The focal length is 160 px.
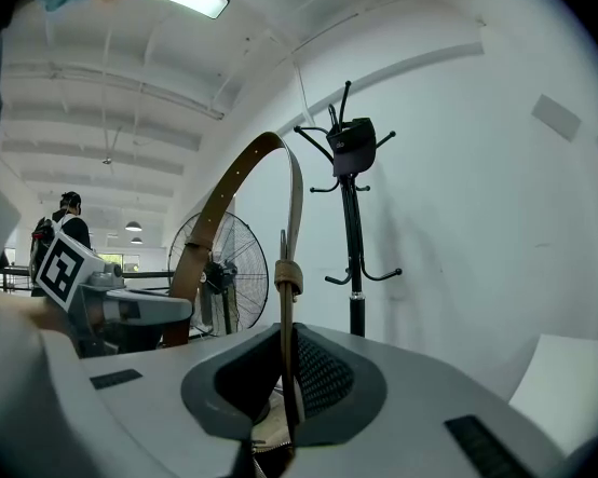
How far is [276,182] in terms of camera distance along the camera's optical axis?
4.024 feet

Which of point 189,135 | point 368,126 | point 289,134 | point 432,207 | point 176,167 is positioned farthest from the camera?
point 176,167

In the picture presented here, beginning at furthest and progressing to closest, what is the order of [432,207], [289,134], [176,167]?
[176,167] > [289,134] > [432,207]

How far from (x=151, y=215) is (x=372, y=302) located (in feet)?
23.162

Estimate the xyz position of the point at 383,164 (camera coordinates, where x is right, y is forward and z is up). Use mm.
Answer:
(425, 733, 370)

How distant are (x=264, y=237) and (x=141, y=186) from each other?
17.149 feet

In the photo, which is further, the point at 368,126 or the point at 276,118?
the point at 276,118

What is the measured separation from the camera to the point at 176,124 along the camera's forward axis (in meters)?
2.259

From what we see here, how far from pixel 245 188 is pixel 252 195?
166 mm

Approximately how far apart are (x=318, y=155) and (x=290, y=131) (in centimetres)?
42.9

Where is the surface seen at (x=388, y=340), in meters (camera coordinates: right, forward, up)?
(0.421, 0.640, -0.467)

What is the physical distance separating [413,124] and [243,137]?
164.2 cm

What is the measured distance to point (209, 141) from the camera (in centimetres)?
242.2

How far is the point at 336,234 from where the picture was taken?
874 millimetres

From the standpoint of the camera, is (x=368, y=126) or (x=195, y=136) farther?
(x=195, y=136)

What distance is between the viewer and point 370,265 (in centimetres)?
74.4

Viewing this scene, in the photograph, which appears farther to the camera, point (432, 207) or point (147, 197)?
point (147, 197)

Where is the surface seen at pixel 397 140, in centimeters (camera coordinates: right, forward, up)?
(49.9, 68.7, 49.0)

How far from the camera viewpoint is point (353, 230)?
1.698 feet

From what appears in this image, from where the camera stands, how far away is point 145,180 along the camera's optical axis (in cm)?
344.2

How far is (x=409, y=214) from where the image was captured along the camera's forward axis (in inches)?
25.65

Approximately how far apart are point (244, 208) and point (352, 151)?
1.271m

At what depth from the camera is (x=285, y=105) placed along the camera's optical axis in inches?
46.48
